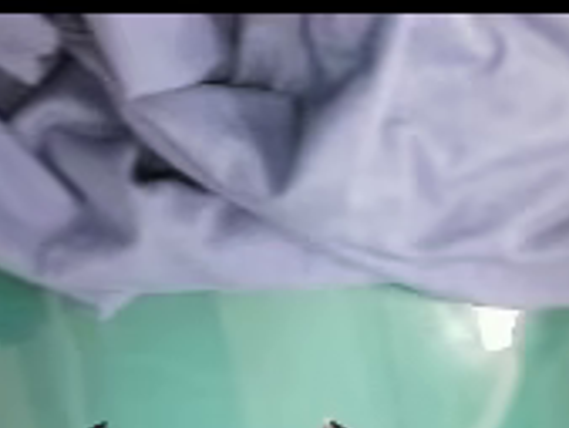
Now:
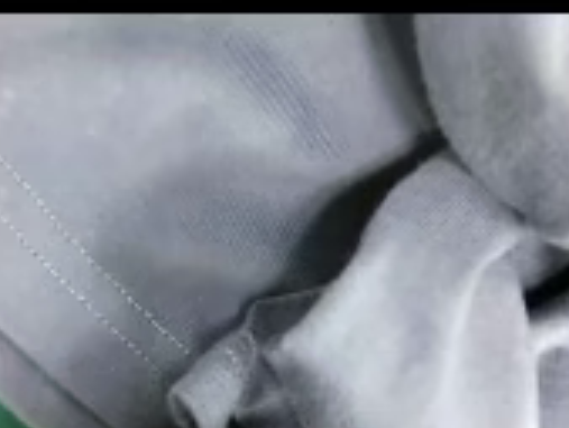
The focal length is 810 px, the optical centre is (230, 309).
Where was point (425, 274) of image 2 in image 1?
out of view
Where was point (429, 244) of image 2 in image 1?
out of view
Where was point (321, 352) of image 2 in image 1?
out of view
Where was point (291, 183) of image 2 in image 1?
out of view
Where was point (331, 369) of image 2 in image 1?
out of view
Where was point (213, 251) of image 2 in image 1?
out of view
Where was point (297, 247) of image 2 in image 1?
out of view
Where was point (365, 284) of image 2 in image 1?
out of view
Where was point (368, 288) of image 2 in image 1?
out of view
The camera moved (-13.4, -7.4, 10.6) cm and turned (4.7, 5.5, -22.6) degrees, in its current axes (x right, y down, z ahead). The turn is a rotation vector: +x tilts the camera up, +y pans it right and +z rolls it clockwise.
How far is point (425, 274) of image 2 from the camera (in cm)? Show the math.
Same point in image 1: out of view, so can't triangulate
Depth by eye ~ 14.3 cm
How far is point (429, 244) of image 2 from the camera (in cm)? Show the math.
Same point in image 1: out of view, so can't triangulate
Depth by eye ~ 14.3 cm
